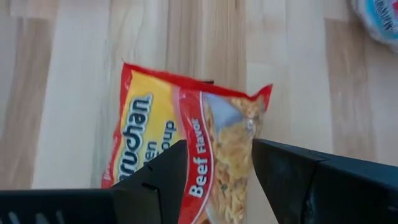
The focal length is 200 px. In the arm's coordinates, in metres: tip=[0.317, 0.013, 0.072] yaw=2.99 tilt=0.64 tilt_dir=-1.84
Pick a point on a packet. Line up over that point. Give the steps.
Packet: at (214, 152)
Spot straight below the gripper: (212, 154)
Error right in the image ≈ 0.002 m
Error up in the image ≈ 0.001 m
Image right, in the arm's axes = (cos(yaw), sin(yaw)) = (cos(2.99), sin(2.99)) = (-0.989, 0.151)
Image up, in the arm's axes = (-sin(yaw), cos(yaw)) = (-0.151, -0.989)
Move = error right × image right + error up × image up = 0.002 × (-0.989, 0.151) + 0.001 × (-0.151, -0.989) = (-0.002, -0.001) m
New position = tip + move = (0.317, 0.013) + (-0.002, -0.001) = (0.315, 0.012) m
Distance to move = √((-0.002)² + (-0.001)²) = 0.002 m
Lined up before moving (within 0.02 m)? 0.002 < 0.02, so yes
